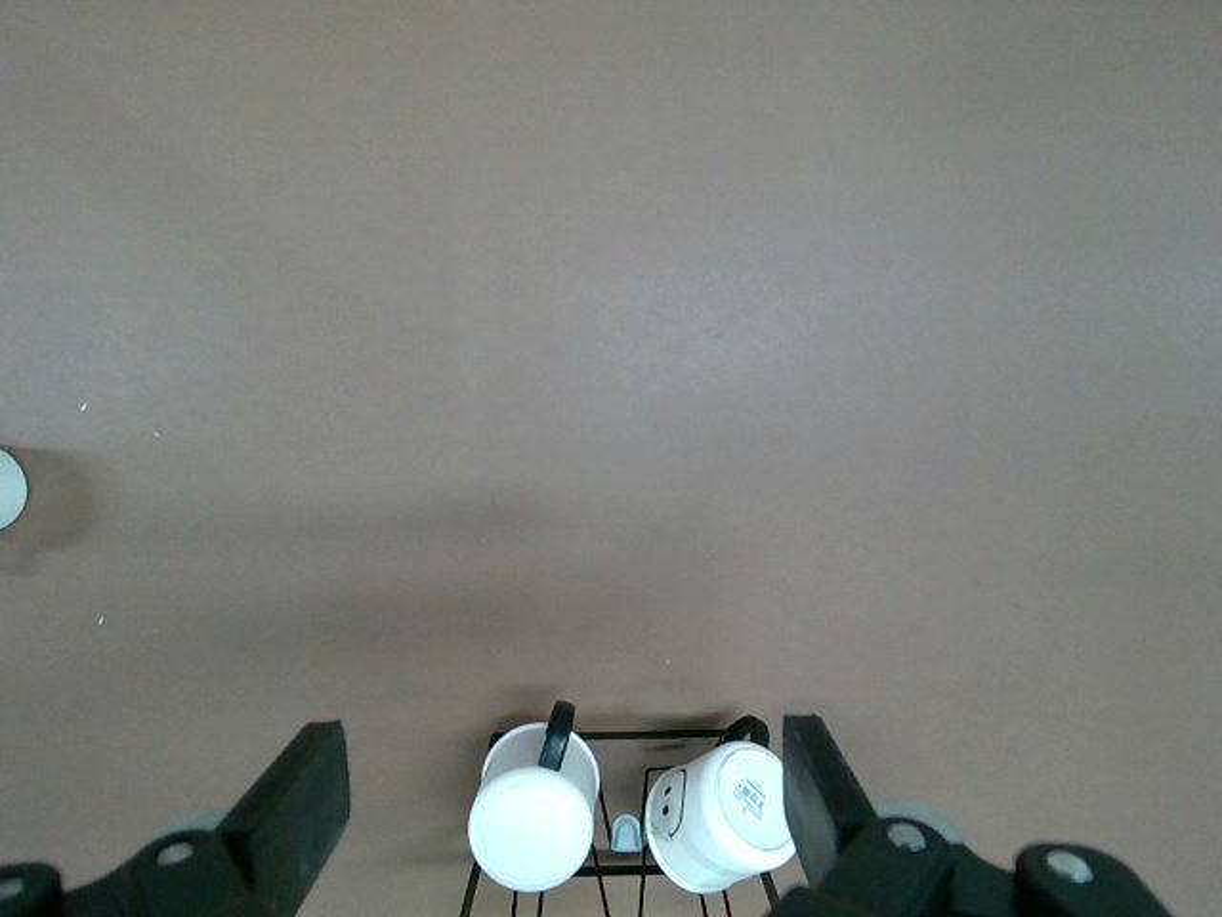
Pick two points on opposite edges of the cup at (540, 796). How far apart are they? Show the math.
Physical size: about 8.1 cm
Edges: (479, 789), (595, 803)
Size in pixels = sqrt((595 - 479)^2 + (803 - 789)^2) = 117 px
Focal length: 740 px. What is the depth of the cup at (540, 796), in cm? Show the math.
Distance from the camera = focal length * physical size / size in pixels = 740 * 8.1 / 117 = 51.2 cm
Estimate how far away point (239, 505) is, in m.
0.635
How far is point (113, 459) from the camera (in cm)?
62.8
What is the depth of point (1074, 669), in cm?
66.6
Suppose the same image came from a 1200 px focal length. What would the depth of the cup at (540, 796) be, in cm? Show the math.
Distance from the camera = focal length * physical size / size in pixels = 1200 * 8.1 / 117 = 83.1 cm
